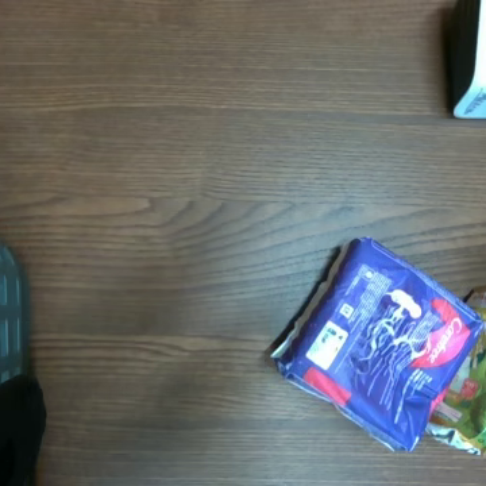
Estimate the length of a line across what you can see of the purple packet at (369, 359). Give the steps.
True span: about 12.5 cm
Endpoints: (338, 408), (425, 275)
Span in the image = sqrt((425 - 338)^2 + (408 - 275)^2) = 159 px
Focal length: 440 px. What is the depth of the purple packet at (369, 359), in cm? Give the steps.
Depth = focal length * true span / span in the image = 440 * 12.5 / 159 = 34.6 cm
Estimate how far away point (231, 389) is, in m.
0.387
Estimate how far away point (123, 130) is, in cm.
40.9
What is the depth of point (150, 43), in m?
0.421
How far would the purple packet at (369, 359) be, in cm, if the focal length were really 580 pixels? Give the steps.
Depth = focal length * true span / span in the image = 580 * 12.5 / 159 = 45.6 cm
